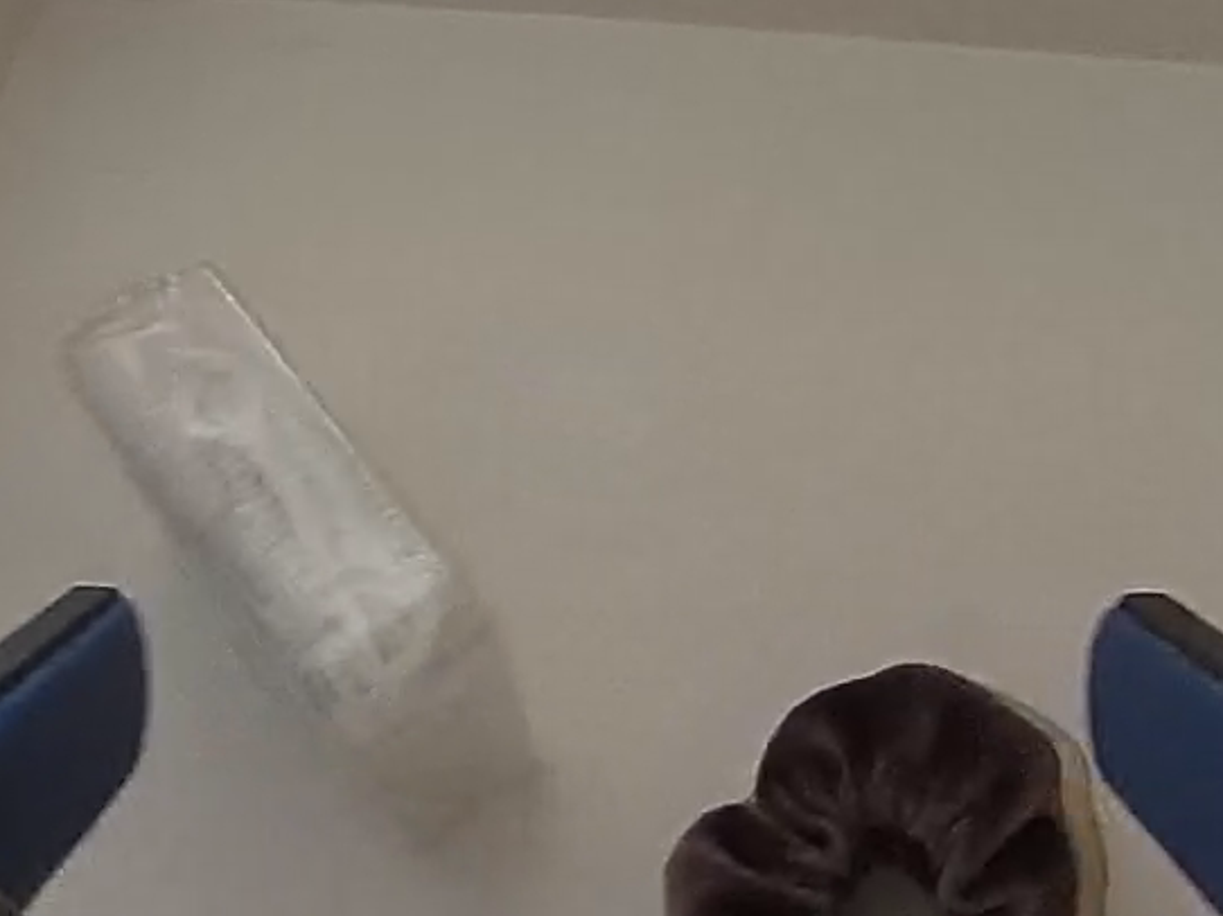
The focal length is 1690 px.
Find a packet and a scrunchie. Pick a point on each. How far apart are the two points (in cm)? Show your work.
Packet: pixel (298, 508), depth ≈ 24.0 cm
Scrunchie: pixel (885, 869), depth ≈ 21.6 cm
Offset across the image ≈ 9.5 cm
Depth offset = 24.0 − 21.6 = 2.4 cm
Distance = √(offset across the image² + depth offset²) = √(9.5² + 2.4²) = 9.8 cm
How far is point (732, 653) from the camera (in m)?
0.272
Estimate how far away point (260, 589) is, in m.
0.233
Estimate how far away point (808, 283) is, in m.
0.315
